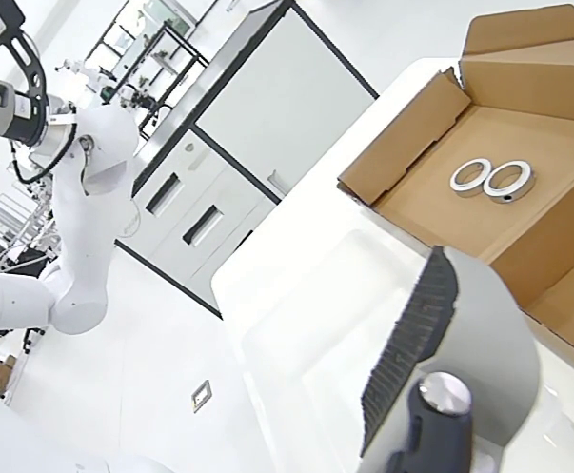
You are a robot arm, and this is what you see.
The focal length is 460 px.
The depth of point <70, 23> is 5397 mm.
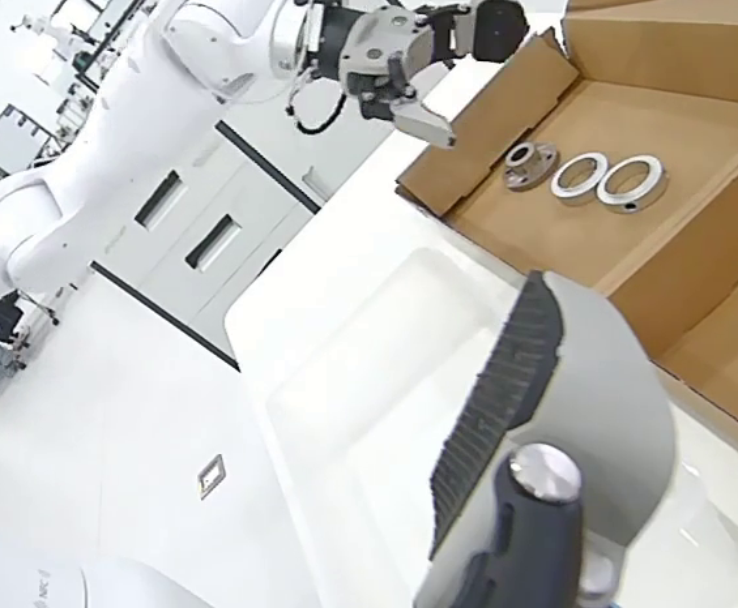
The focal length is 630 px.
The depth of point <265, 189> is 1143 mm.
